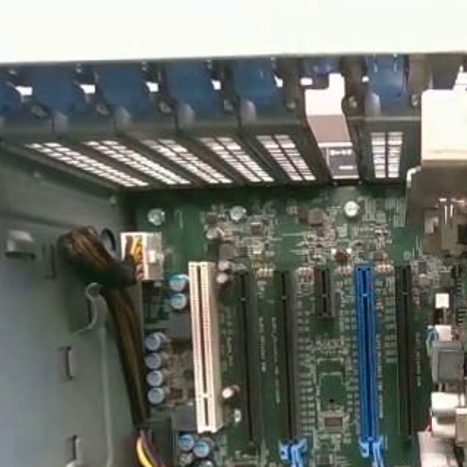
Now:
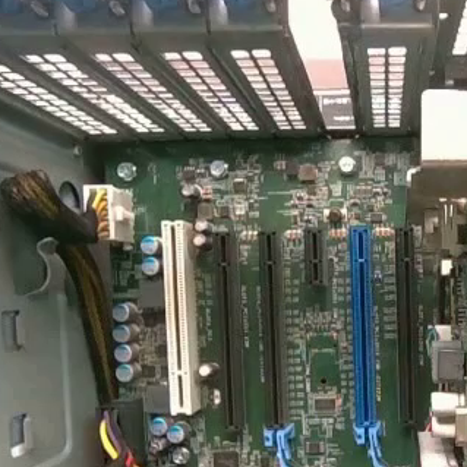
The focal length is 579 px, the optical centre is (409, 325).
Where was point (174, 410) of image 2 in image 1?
[201, 428]
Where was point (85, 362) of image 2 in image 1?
[122, 386]
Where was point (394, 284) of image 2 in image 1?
[394, 315]
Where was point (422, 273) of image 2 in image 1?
[419, 304]
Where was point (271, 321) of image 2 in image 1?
[285, 348]
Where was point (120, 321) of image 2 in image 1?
[152, 349]
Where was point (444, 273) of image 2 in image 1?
[438, 306]
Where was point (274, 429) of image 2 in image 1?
[289, 444]
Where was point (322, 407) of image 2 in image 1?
[331, 424]
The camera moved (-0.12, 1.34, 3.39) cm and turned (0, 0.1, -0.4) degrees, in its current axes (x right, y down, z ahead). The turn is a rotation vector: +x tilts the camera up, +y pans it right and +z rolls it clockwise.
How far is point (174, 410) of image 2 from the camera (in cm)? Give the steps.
In image 1: (201, 428)
Lens distortion: small
Without the rotation = (201, 428) rotated by (0, -0.1, 0.4) degrees = (199, 427)
Shift in x = 199 - 174 = 25 px
Pixels from centre = 199 - 409 = -210 px
Depth = (focal length · move right - pixels from centre · move ahead) / shift = (579 · (-0.12) - (-210) · 3.39) / 25 = (-69.48 - (-711.9)) / 25 = 642.42 / 25 = 25.7 cm
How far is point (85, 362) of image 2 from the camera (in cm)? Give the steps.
In image 1: (122, 386)
Lens distortion: small
Without the rotation = (122, 386) rotated by (0, -0.1, 0.4) degrees = (120, 384)
Shift in x = 120 - 85 = 35 px
Pixels from centre = 120 - 409 = -289 px
Depth = (focal length · move right - pixels from centre · move ahead) / shift = (579 · (-0.12) - (-289) · 3.39) / 35 = (-69.48 - (-979.71)) / 35 = 910.23 / 35 = 26.0 cm
